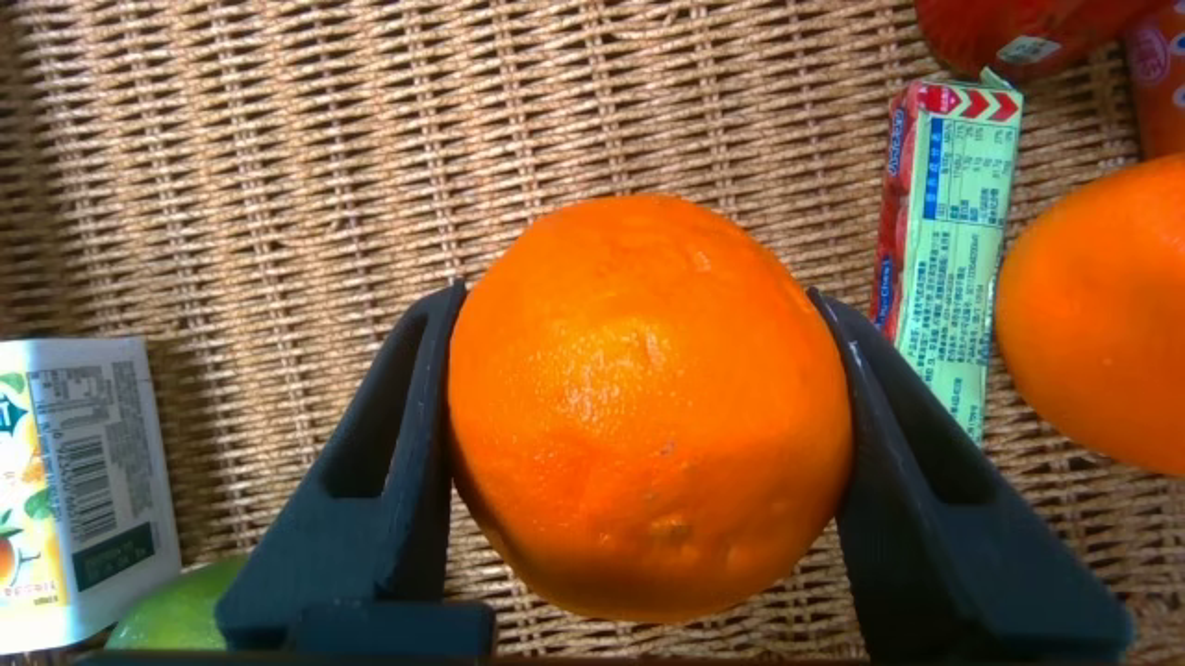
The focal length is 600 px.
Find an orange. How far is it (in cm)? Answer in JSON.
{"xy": [648, 391], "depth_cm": 7.6}
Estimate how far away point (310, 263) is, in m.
0.19
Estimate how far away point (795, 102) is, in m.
0.18
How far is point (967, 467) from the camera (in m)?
0.08
